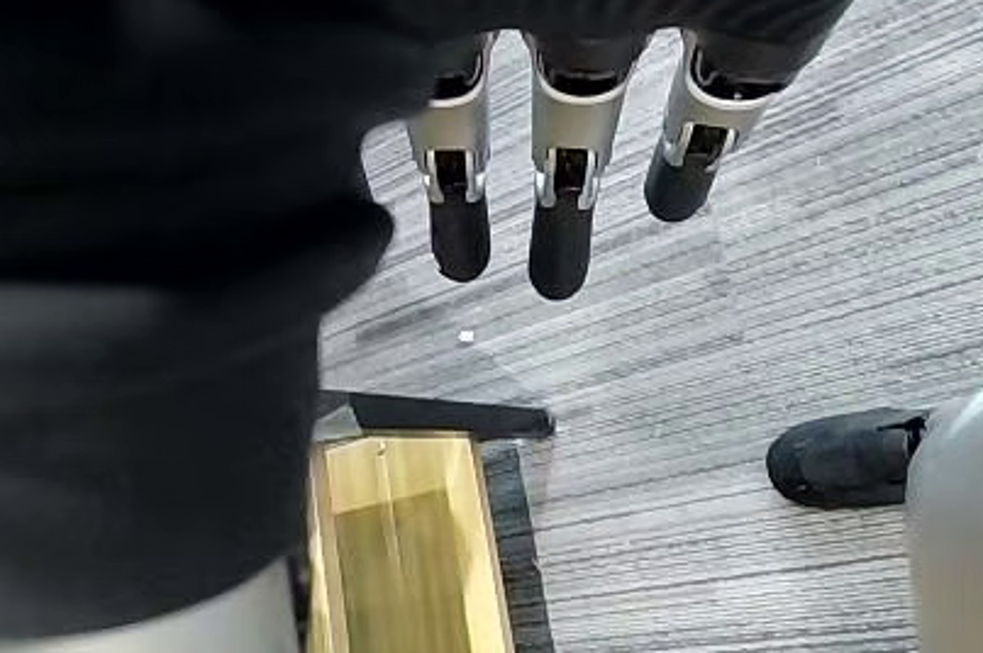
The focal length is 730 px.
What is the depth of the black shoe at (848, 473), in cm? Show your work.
Actual size: about 6.4 cm
Edges: (844, 416), (851, 508)
Size in the image = sqrt((851 - 844)^2 + (508 - 416)^2) = 92 px
Distance from the camera = focal length * actual size / size in the image = 730 * 6.4 / 92 = 50.8 cm
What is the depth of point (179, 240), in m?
0.046
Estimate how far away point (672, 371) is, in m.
0.597
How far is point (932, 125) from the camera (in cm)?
52.4
